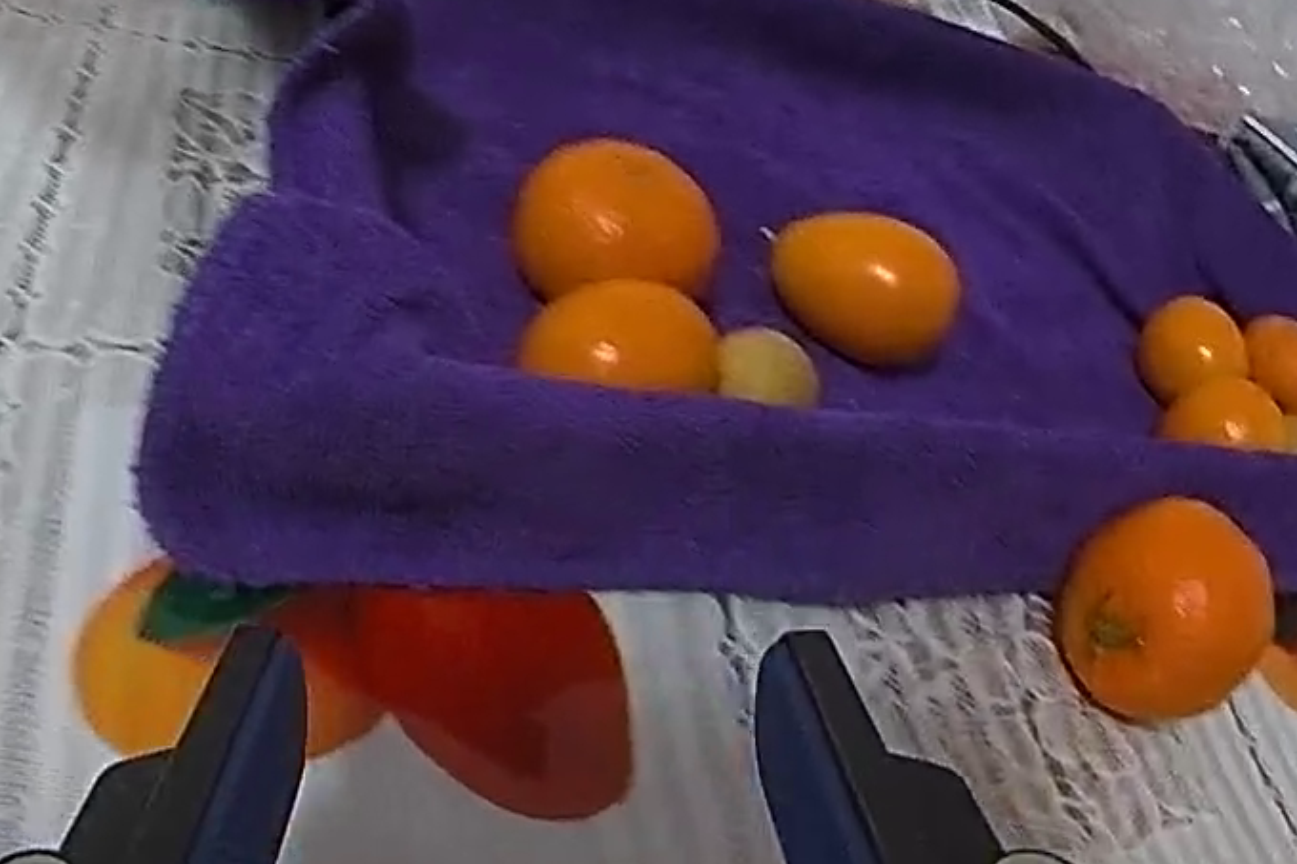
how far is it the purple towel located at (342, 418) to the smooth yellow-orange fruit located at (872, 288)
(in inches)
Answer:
5.3 in.
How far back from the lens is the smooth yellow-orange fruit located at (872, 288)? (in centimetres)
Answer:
24.5 cm.
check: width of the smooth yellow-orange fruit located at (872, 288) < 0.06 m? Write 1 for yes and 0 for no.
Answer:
1
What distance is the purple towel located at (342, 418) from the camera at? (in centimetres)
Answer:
15.7 cm.
